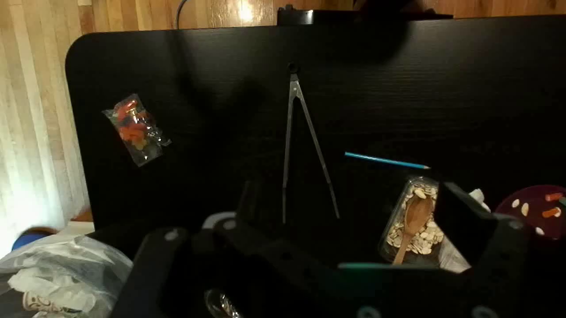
Question: What's the camera's distance to the candy bag near [134, 128]? Roughly is fine.
Answer: 695 mm.

Question: Please tell me the depth of the spot at pixel [416, 98] as seen from the camera. Roughly is fine.
Answer: 614 mm.

Question: Depth comparison between the spot at pixel [165, 249] and the spot at pixel [49, 214]: which is farther?
Answer: The spot at pixel [49, 214].

Question: What's the depth to the spot at pixel [457, 123]? Roughly is fine.
Answer: 616 mm.

Question: How much distance separates the camera from the spot at pixel [196, 62]? Roughly is fine.
Answer: 647 mm.

Question: Which is the closer of the two, the spot at pixel [392, 218] or the spot at pixel [8, 67]?
Answer: The spot at pixel [392, 218].

Question: distance from the spot at pixel [49, 214] to the candy bag near [134, 128]? Roughly is fine.
Answer: 1343 mm.

Question: Checking: how far is the spot at pixel [392, 218] from the spot at pixel [457, 123]? Roughly is fine.
Answer: 220 mm.

